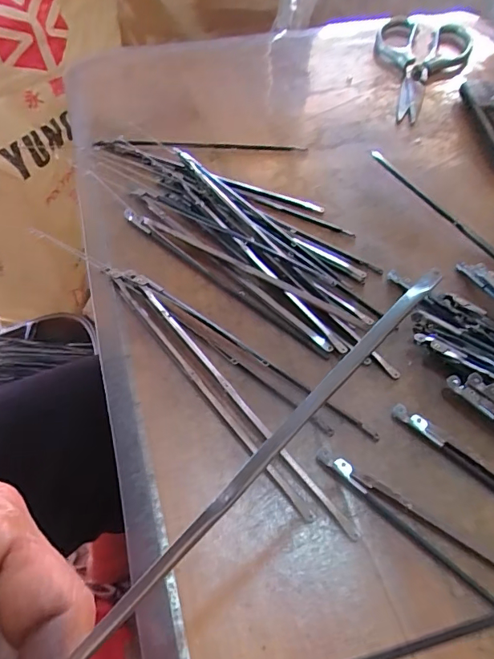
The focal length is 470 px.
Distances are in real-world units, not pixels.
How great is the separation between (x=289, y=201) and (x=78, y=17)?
21.13 inches

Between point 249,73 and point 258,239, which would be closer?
point 258,239

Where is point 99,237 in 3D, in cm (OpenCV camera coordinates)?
(-10.0, -6.2, 31.5)

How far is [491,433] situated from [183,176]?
0.836ft

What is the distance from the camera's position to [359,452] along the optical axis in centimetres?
22.6

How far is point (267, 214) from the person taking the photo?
0.32 meters

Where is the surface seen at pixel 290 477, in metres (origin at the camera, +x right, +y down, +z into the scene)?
(0.020, 0.069, 0.217)

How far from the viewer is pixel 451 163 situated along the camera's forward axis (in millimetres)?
375

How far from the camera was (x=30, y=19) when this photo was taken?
584mm

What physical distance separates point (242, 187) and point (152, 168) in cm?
7.1

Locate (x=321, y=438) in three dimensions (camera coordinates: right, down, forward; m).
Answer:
(0.037, 0.054, 0.231)

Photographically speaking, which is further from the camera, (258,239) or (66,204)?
(66,204)

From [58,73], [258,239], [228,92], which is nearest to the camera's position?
[258,239]

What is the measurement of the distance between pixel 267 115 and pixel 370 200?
13.8 centimetres

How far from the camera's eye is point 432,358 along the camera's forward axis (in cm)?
25.7

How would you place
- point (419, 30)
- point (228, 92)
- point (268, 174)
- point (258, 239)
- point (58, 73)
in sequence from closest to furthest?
point (258, 239)
point (268, 174)
point (228, 92)
point (419, 30)
point (58, 73)

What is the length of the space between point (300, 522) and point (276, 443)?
0.09 m

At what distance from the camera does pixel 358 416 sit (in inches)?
9.28

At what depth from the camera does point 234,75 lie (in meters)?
0.45

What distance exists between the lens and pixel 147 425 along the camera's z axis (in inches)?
9.22

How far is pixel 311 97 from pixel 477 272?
0.799ft

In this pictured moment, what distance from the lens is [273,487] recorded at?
21.5 cm

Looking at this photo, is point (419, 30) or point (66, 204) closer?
point (419, 30)
